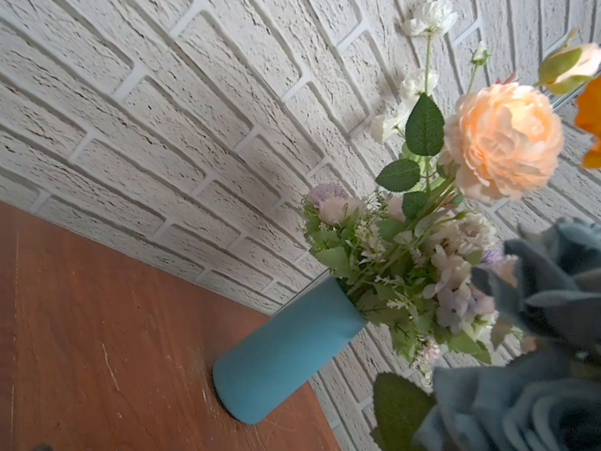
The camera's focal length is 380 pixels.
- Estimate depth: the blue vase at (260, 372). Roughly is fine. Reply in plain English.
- The z-distance from the camera to the blue vase at (260, 372) is 50 centimeters.
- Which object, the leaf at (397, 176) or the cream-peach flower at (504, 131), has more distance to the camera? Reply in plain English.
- Between the leaf at (397, 176) and the cream-peach flower at (504, 131), the more distant from the lens is the leaf.
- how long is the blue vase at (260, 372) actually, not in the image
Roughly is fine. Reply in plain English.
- Along its longest axis, the blue vase at (260, 372) measures 21 centimeters.
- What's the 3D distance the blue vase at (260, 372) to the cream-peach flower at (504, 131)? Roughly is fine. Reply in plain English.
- The direct distance between the blue vase at (260, 372) and the cream-peach flower at (504, 131) works out to 37 centimeters.
